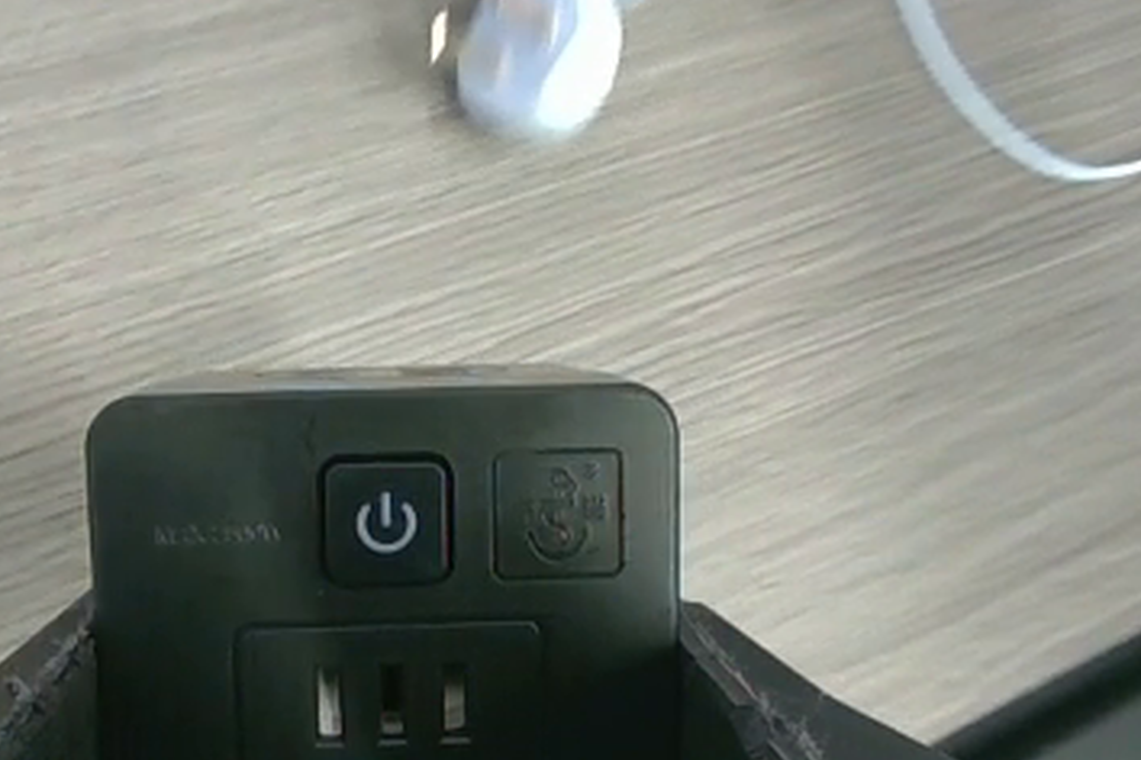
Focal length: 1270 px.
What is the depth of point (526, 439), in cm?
12.4
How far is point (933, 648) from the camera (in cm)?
35.6
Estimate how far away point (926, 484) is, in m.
0.354
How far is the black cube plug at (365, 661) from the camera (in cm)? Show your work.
Physical size ≈ 5.7 cm
Edge pixels: (98, 672), (675, 649)
Size in pixels = √((675 - 98)² + (672 - 649)²) = 577 px
Distance = focal length × physical size / size in pixels = 1270 × 5.7 / 577 = 12.5 cm
